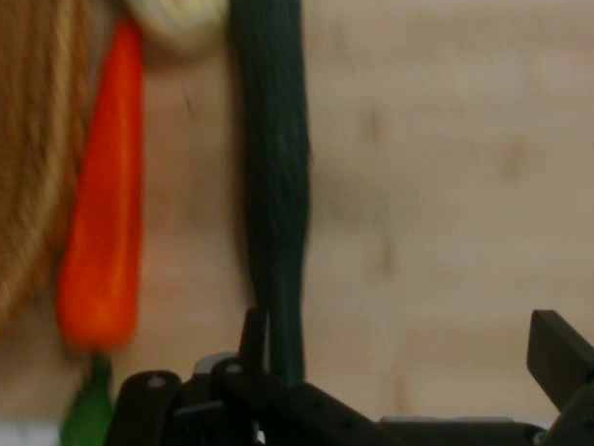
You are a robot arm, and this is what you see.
Q1. Find the distance between the carrot near 105,239 and the camera.
A1. 323 millimetres.

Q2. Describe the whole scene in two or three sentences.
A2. Several items that look like vegetables, real or toy, lie on the left side of a light surface, next to a brown, textured object that is partly out of view. The right side of the surface is mostly clear. Black gripper parts are visible along the bottom, and the image is rather blurry.

Q3. Taking depth into account, what's the distance between the spot at pixel 171,111 and the carrot near 105,239?
A3. 87 millimetres.

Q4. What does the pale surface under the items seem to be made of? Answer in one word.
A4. Wood

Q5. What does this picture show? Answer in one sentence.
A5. A robot gripper's view of a light surface with a long dark green cucumber-like item, an orange carrot-like item with a green end, and part of a brown object at the edge.

